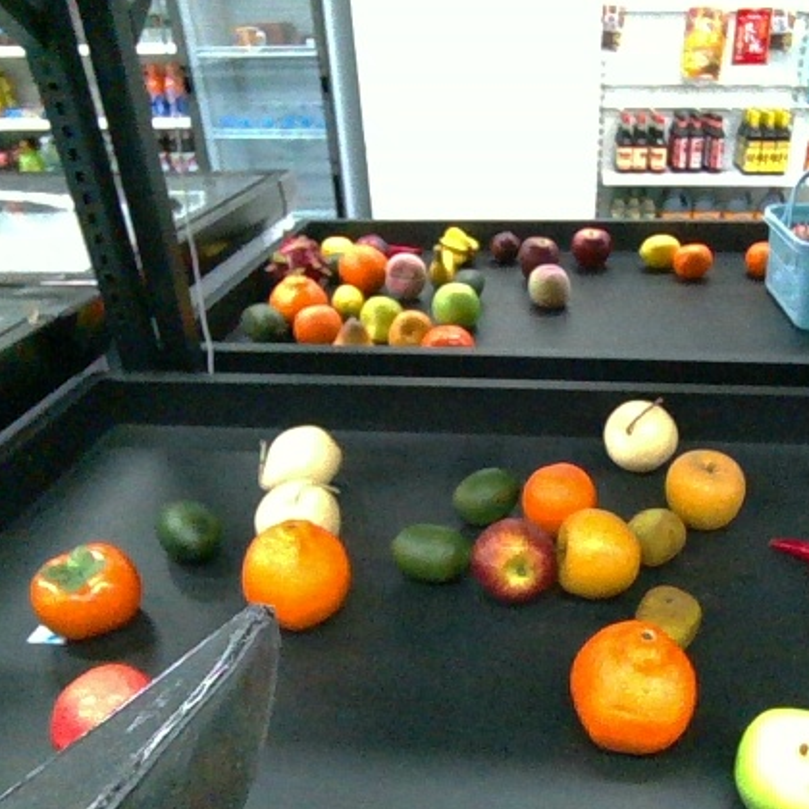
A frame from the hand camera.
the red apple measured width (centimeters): 8.0
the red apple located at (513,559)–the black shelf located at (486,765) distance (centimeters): 19.4
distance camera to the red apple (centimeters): 71.6
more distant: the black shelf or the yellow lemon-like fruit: yellow lemon-like fruit
